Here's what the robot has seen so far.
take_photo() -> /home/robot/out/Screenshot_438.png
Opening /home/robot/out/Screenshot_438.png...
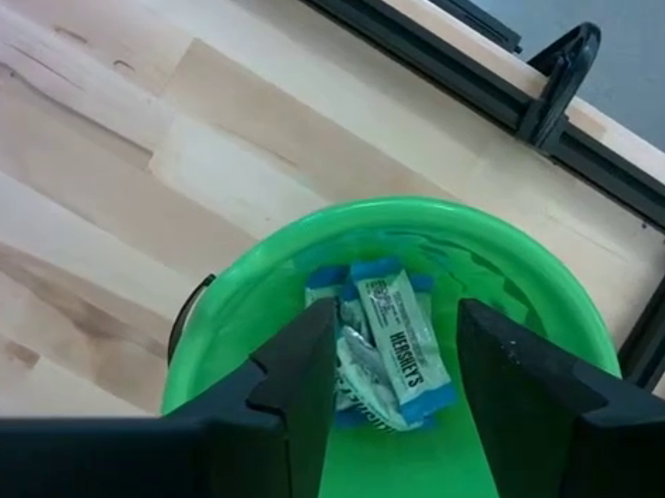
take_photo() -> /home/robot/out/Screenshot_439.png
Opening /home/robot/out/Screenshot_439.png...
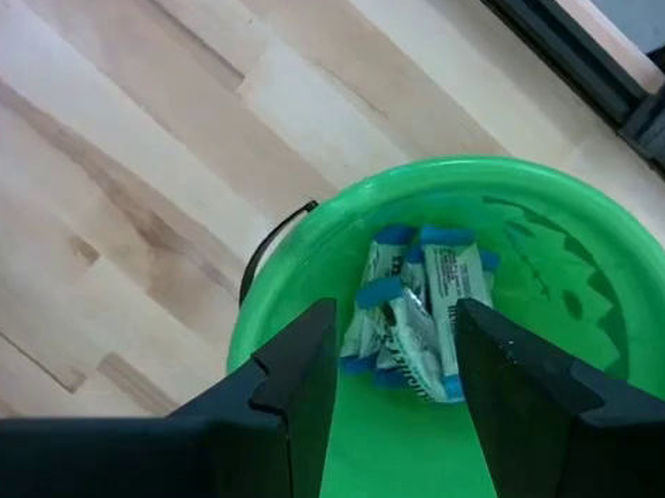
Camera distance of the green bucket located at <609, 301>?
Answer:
The camera is 18.0 cm from the green bucket located at <609, 301>.
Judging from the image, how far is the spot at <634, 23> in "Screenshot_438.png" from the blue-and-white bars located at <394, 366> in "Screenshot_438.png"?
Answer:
~125.4 cm
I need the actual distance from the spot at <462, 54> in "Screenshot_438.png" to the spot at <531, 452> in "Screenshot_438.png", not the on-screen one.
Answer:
Approximately 25.2 cm.
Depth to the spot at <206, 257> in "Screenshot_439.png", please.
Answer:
I'd estimate 29.6 cm.
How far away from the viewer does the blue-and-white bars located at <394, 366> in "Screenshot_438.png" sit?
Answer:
Roughly 25.3 cm.
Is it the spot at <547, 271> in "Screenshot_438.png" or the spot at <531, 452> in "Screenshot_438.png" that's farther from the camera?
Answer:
The farther one is the spot at <547, 271> in "Screenshot_438.png".
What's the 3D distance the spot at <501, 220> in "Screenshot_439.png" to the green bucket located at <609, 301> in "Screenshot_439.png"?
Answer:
Somewhere around 5.8 cm.
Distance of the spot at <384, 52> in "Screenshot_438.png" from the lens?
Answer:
28.3 cm or so.
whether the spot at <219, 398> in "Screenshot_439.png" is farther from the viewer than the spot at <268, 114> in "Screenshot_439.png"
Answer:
no
